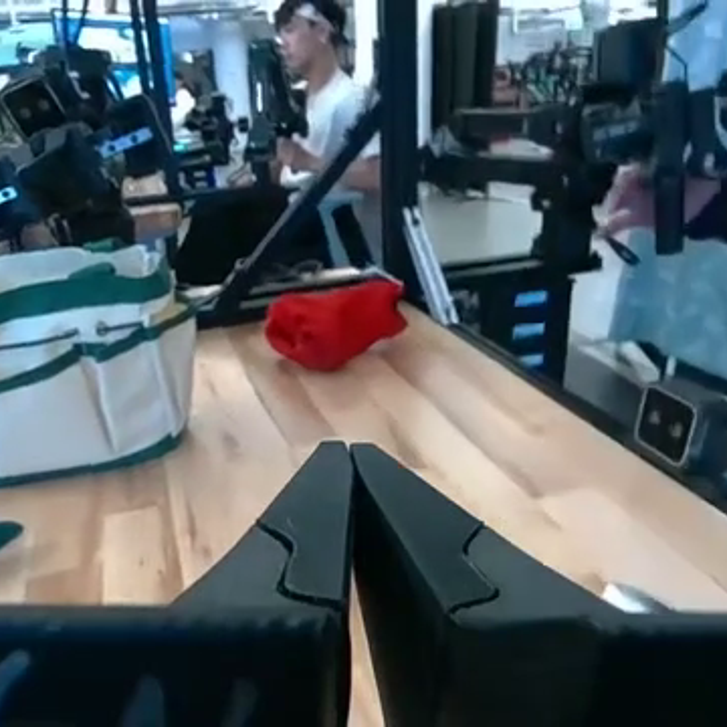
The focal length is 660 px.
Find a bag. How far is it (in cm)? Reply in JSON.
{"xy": [33, 374], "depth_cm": 42.6}
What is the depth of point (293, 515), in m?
0.078
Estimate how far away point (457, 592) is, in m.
0.061
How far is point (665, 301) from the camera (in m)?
2.820
